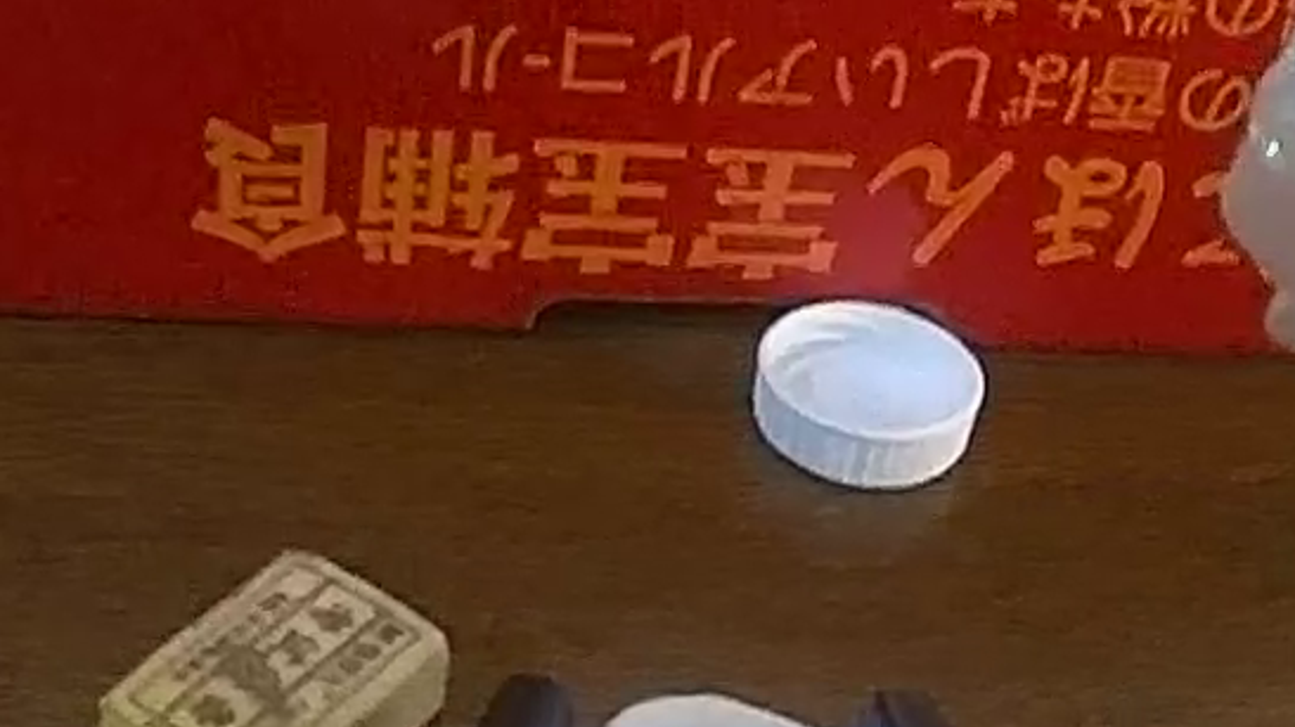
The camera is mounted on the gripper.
For the small yellow wrapped block at (275, 716) to end up where the white round bottle cap at (867, 391) is, the camera-frame move is 6.3 cm to the right, 2.9 cm up and 6.3 cm forward.
In this shot, the vertical image direction of the white round bottle cap at (867, 391) with respect to the red cardboard box at (358, 112) is down.
from the camera's view, the red cardboard box at (358, 112) is, relative to the white round bottle cap at (867, 391), on the left.
